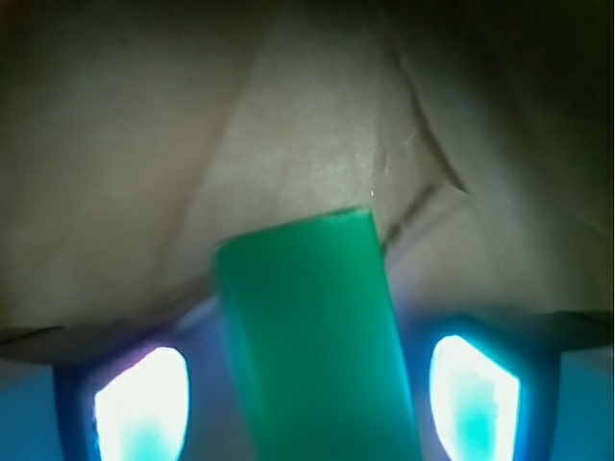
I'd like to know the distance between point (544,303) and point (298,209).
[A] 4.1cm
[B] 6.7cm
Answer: [B]
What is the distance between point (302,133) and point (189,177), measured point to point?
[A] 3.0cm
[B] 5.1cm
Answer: [A]
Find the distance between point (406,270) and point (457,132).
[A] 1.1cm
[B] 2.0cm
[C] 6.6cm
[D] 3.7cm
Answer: [D]
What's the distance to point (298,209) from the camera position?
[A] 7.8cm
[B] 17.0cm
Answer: [A]
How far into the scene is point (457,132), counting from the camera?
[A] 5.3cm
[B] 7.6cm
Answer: [B]
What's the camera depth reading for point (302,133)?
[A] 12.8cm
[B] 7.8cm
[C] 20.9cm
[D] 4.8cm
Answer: [B]
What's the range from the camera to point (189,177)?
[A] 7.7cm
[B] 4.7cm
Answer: [A]
